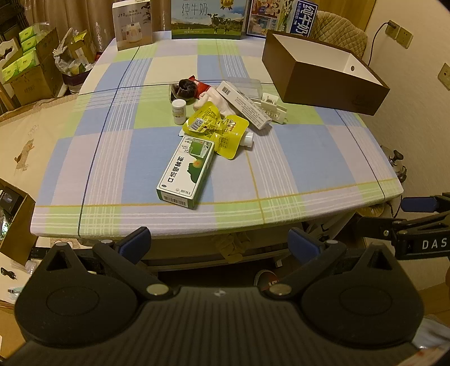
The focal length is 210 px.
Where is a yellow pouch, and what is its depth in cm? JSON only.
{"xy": [218, 129], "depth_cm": 36.2}
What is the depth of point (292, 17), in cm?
63.8
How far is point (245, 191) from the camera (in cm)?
33.6
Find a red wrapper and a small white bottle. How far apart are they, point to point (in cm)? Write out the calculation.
Red wrapper: at (198, 84), depth ≈ 45.8 cm
Small white bottle: at (179, 111), depth ≈ 37.8 cm
Gap in the image plane ≈ 9.9 cm
Depth gap = 45.8 - 37.8 = 8.0 cm
Distance = sqrt(gap in the image plane^2 + depth gap^2) = sqrt(9.9^2 + 8.0^2) = 12.7 cm
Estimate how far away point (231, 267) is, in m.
0.945
